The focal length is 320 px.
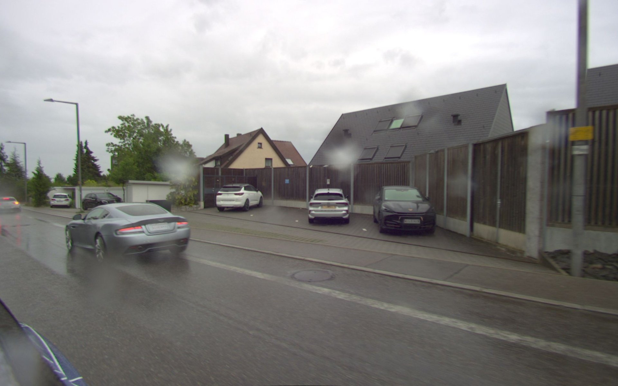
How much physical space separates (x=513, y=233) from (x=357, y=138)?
917 inches

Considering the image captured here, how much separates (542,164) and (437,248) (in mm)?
3120

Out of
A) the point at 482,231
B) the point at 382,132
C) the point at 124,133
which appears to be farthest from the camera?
the point at 124,133

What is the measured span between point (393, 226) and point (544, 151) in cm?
465

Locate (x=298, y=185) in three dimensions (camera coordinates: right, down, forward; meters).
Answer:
(-0.38, -0.42, 20.94)

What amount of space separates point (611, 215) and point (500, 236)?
103 inches

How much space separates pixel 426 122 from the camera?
26.6 m

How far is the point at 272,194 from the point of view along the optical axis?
2293cm

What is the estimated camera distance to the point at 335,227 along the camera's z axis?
12.8 meters

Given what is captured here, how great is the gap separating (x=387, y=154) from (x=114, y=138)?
35.5 meters

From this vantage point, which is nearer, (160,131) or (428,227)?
(428,227)

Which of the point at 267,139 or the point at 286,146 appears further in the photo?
the point at 286,146

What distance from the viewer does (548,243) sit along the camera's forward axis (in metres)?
7.11

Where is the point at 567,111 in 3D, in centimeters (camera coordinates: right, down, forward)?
(562, -166, 685)

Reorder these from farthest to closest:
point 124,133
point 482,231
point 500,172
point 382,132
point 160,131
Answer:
point 160,131 > point 124,133 > point 382,132 > point 482,231 > point 500,172

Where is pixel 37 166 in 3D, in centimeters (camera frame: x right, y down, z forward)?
(-3085, -281, 3717)

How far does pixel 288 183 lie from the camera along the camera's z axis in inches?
855

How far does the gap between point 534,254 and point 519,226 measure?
0.96m

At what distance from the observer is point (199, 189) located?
69.2 feet

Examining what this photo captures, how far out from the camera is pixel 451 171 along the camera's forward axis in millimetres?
11563

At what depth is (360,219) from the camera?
15.5 m

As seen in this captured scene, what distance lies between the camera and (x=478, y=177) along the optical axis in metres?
9.91

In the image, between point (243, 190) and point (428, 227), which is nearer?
point (428, 227)
